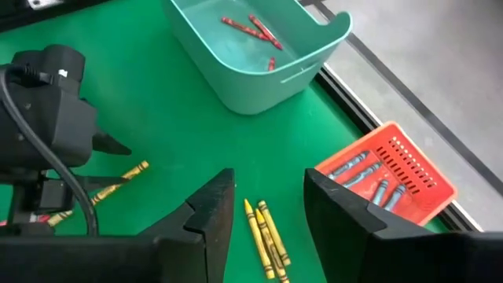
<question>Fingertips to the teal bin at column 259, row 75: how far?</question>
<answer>The teal bin at column 259, row 75 is located 17.3 cm from the end effector's fingertips.</answer>
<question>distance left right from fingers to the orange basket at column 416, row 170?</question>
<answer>Seen from the wrist camera, the orange basket at column 416, row 170 is offset from the fingertips by 20.0 cm to the right.</answer>
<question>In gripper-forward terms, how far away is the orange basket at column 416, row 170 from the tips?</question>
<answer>The fingertips would draw level with the orange basket at column 416, row 170 after a forward move of 19.2 cm.</answer>
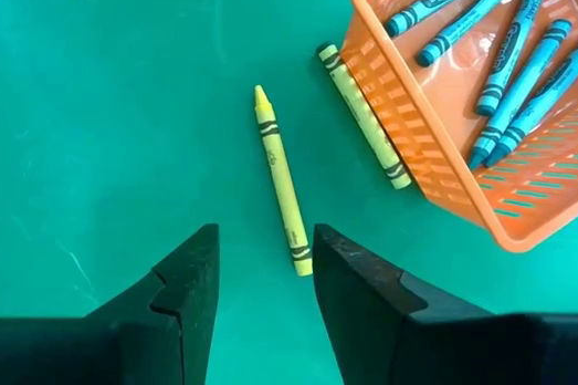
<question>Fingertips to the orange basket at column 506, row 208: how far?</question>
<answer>The orange basket at column 506, row 208 is located 10.5 cm from the end effector's fingertips.</answer>
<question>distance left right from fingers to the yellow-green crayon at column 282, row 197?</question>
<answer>Seen from the wrist camera, the yellow-green crayon at column 282, row 197 is offset from the fingertips by 1.0 cm to the right.</answer>
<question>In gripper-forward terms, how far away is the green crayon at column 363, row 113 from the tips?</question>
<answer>The fingertips would draw level with the green crayon at column 363, row 113 after a forward move of 7.6 cm.</answer>
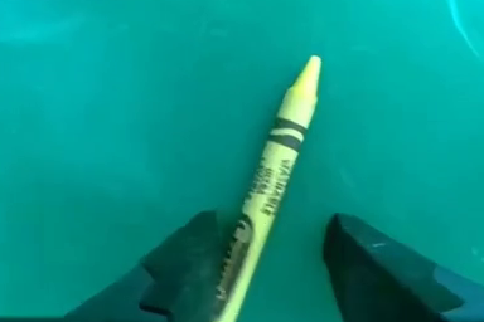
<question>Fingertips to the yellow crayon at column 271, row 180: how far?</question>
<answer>The yellow crayon at column 271, row 180 is located 2.3 cm from the end effector's fingertips.</answer>
